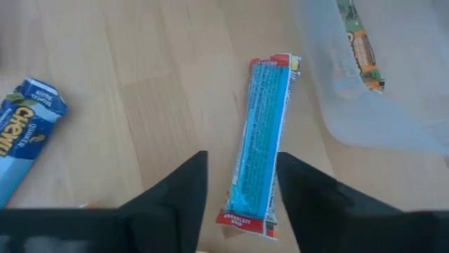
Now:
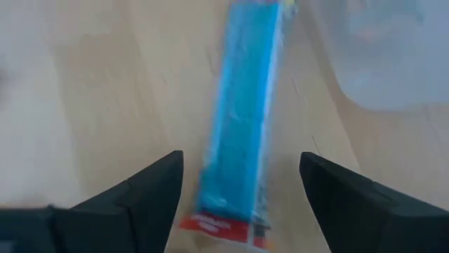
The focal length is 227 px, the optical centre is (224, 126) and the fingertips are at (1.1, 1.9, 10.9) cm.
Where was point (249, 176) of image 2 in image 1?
[265, 188]
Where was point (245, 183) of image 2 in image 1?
[262, 193]
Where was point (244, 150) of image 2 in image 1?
[262, 172]
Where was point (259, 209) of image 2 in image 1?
[270, 211]
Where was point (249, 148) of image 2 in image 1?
[265, 171]
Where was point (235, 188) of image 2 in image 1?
[254, 196]
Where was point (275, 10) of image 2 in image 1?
[286, 75]
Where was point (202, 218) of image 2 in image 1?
[232, 217]
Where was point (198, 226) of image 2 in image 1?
[230, 222]
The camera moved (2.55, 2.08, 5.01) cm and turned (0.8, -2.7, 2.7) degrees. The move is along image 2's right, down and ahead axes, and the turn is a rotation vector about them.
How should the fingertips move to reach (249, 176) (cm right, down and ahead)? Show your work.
In image 1: (265, 188)
Lens distortion: small
Corrected for the turn = (265, 188) rotated by (-0.8, 2.7, -2.7) degrees = (279, 190)
Disparity in x = 279 - 249 = 30 px
Pixels from centre = 279 - 224 = 55 px
Depth = (focal length * move right - pixels from centre * move ahead) / disparity = (227 * 2.55 - 55 * 5.01) / 30 = (578.85 - 275.55) / 30 = 303.3 / 30 = 10.1 cm
Right of the camera = (x - centre x) * depth / focal length = (249 - 224) * 10.1 / 227 = 1.1 cm
Down from the camera = (y - centre y) * depth / focal length = (176 - 126) * 10.1 / 227 = 2.2 cm
Offset = (right, down, depth) - fingertips = (1.1, 2.2, 10.1) - (1.1, 1.9, 10.9) = (0.0, 0.3, -0.8) cm
Between the fingers? yes
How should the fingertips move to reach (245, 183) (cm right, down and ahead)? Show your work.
In image 1: (262, 193)
Lens distortion: small
Corrected for the turn = (262, 193) rotated by (-0.8, 2.7, -2.7) degrees = (277, 195)
Disparity in x = 277 - 245 = 32 px
Pixels from centre = 277 - 224 = 53 px
Depth = (focal length * move right - pixels from centre * move ahead) / disparity = (227 * 2.55 - 53 * 5.01) / 32 = (578.85 - 265.53) / 32 = 313.32 / 32 = 9.8 cm
Right of the camera = (x - centre x) * depth / focal length = (245 - 224) * 9.8 / 227 = 0.9 cm
Down from the camera = (y - centre y) * depth / focal length = (183 - 126) * 9.8 / 227 = 2.5 cm
Offset = (right, down, depth) - fingertips = (0.9, 2.5, 9.8) - (1.1, 1.9, 10.9) = (-0.2, 0.6, -1.1) cm
Between the fingers? yes
